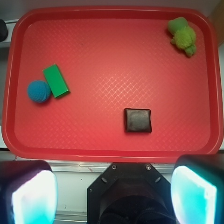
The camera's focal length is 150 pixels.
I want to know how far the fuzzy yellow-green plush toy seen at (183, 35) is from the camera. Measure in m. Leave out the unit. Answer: 0.299
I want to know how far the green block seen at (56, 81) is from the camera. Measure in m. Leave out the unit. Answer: 0.299
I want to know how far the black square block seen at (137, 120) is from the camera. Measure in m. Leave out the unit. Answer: 0.286
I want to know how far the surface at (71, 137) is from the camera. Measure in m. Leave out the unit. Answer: 0.297
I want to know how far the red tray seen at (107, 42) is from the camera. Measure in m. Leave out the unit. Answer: 0.320
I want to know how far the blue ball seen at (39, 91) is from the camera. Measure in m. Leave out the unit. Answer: 0.286
